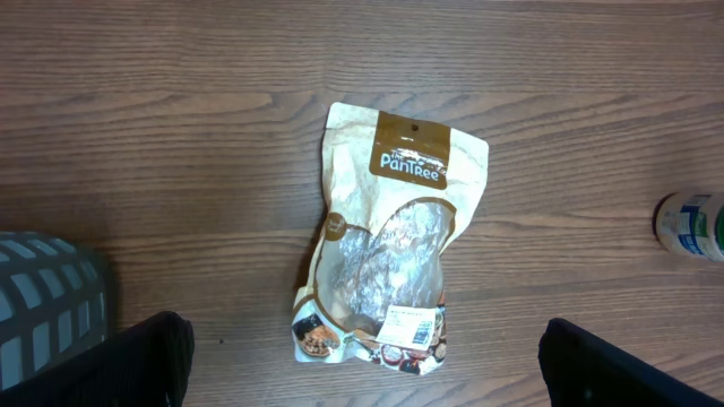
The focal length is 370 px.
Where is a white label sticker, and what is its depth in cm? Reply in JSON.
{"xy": [408, 327], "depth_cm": 31.5}
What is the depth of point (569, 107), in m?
0.372
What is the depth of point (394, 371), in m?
0.351
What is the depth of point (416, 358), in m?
0.322
